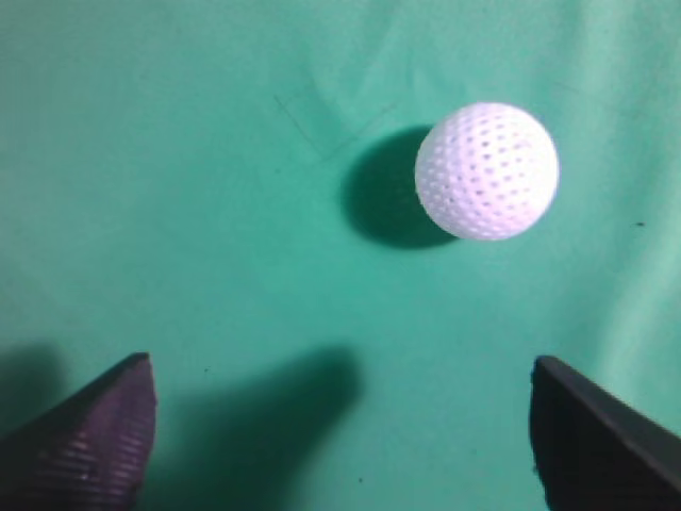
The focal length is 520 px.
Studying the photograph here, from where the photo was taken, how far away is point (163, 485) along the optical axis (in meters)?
0.069

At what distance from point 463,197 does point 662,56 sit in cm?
8.8

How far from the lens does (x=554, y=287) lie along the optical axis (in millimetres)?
178

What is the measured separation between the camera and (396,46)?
17.8 cm

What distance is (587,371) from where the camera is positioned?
0.589ft

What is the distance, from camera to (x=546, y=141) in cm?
13.9

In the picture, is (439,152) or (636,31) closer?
(439,152)

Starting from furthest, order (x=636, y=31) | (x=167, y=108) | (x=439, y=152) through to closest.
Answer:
(x=167, y=108)
(x=636, y=31)
(x=439, y=152)

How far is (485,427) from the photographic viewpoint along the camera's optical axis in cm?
8.8

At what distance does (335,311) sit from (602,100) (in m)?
0.114

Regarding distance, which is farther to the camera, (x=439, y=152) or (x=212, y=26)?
(x=212, y=26)

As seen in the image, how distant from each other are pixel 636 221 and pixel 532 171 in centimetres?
6.3

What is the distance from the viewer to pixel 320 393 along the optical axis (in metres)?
0.194

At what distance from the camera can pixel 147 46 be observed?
0.190 metres

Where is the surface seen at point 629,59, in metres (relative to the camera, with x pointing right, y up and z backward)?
(0.091, 0.057, -0.168)

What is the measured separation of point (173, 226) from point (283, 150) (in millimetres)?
51

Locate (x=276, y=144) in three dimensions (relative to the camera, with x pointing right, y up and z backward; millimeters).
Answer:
(-24, 33, -187)

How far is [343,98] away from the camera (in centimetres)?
18.2

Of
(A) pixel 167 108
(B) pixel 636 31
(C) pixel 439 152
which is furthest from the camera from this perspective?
(A) pixel 167 108

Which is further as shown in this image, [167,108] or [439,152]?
[167,108]

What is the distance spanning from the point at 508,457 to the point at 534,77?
13.3 centimetres

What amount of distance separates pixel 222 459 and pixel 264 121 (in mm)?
121

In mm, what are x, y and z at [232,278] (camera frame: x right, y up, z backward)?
(-41, -15, -195)
